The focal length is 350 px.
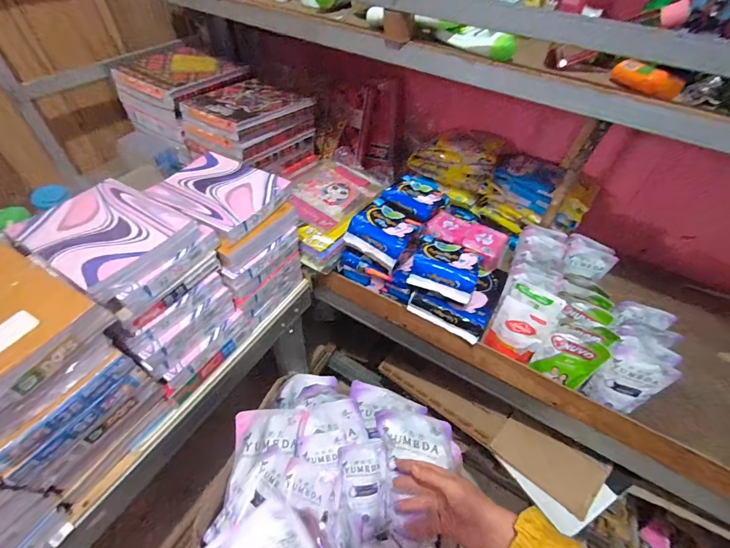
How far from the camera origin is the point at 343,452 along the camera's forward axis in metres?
0.604

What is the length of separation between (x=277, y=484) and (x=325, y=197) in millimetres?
598

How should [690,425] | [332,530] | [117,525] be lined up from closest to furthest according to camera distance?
1. [332,530]
2. [690,425]
3. [117,525]

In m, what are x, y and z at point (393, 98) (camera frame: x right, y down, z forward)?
(0.075, -0.466, 0.923)

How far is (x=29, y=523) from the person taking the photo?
428mm

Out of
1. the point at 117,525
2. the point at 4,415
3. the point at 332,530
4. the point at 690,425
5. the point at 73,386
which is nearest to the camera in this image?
the point at 4,415

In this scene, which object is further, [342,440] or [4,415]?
[342,440]

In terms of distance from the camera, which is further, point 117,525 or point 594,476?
point 117,525

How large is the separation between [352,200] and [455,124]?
34.9 cm

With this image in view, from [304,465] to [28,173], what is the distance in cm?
90.2

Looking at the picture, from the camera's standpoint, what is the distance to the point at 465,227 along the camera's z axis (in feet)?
2.426

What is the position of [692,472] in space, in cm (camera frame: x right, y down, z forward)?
(53.8, 32.6, 57.3)

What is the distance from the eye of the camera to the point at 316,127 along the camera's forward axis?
0.907 meters

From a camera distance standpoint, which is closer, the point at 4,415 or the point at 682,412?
the point at 4,415

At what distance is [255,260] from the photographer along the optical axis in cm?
60.5

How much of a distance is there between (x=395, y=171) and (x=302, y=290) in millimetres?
482

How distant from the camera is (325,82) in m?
0.865

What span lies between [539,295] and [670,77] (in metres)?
0.349

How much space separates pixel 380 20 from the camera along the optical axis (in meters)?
0.651

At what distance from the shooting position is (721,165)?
62.1cm

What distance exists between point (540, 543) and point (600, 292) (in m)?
0.450

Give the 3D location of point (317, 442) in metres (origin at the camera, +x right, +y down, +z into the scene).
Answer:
(-0.083, 0.298, 0.615)

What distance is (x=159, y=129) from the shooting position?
0.831 meters
